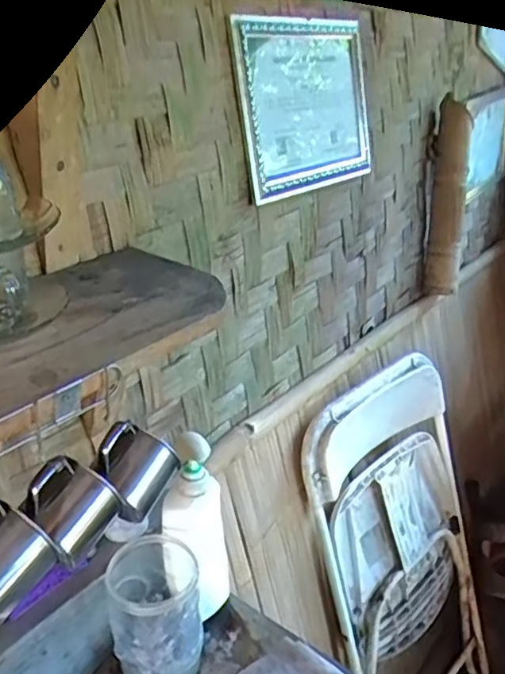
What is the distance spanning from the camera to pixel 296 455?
3.638 ft

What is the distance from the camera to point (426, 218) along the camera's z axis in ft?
4.52

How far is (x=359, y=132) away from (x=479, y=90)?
0.49 meters

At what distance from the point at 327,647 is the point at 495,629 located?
72.6 cm

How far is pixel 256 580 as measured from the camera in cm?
101.9

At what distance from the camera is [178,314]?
0.60 meters

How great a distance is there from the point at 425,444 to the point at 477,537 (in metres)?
0.43

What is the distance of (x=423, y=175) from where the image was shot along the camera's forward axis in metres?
1.30

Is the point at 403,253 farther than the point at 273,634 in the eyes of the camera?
Yes

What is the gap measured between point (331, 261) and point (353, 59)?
0.34 metres

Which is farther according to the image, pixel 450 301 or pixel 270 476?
pixel 450 301

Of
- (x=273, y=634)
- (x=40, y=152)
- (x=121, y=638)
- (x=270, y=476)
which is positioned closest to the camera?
(x=40, y=152)

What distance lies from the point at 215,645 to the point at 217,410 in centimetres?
32.1

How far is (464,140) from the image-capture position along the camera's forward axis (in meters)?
1.38

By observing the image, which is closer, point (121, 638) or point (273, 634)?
point (121, 638)

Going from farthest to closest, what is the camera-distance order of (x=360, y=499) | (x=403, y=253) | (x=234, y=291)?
(x=403, y=253) → (x=360, y=499) → (x=234, y=291)

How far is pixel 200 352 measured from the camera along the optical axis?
2.891 feet

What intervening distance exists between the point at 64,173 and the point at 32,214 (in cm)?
5.3

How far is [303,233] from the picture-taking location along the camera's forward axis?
3.401 ft

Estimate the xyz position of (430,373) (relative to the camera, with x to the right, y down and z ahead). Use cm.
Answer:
(38.2, 7.8, 133.5)

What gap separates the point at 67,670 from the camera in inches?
27.15

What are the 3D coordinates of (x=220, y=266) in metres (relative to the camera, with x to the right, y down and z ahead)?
(-0.046, -0.100, 0.885)

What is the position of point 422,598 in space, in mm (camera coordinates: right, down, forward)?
(368, 567, 1346)
